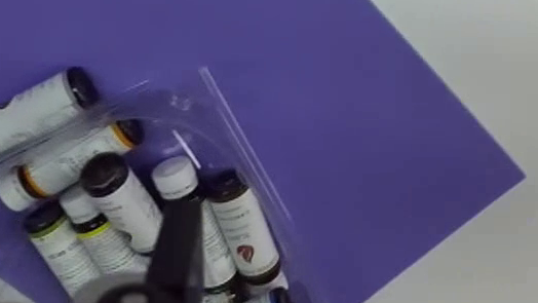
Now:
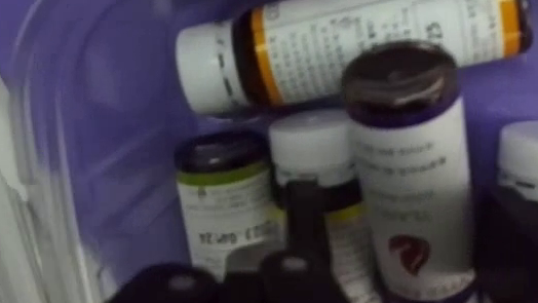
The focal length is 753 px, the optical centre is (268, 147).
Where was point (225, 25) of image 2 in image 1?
[13, 175]
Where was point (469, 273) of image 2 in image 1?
[159, 238]
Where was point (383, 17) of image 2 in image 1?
[75, 154]
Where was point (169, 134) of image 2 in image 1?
[13, 220]
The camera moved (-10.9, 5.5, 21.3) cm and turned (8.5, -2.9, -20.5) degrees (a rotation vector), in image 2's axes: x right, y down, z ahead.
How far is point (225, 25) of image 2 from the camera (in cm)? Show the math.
Same point in image 1: (13, 175)
Lens distortion: small
Without the rotation = (13, 175) rotated by (-8.5, 2.9, 20.5) degrees = (39, 200)
Disparity in x = 39 - 225 = -186 px
Pixels from centre = 39 - 268 = -229 px
Depth = (focal length * move right - pixels from centre * move ahead) / disparity = (753 * (-10.9) - (-229) * 21.3) / (-186) = (-8207.7 - (-4877.7)) / (-186) = -3330 / (-186) = 17.9 cm
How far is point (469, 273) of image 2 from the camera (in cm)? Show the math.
Same point in image 1: (159, 238)
Lens distortion: small
Without the rotation = (159, 238) rotated by (-8.5, 2.9, 20.5) degrees = (149, 312)
Disparity in x = 149 - 469 = -320 px
Pixels from centre = 149 - 268 = -119 px
Depth = (focal length * move right - pixels from centre * move ahead) / disparity = (753 * (-10.9) - (-119) * 21.3) / (-320) = (-8207.7 - (-2534.7)) / (-320) = -5673 / (-320) = 17.7 cm
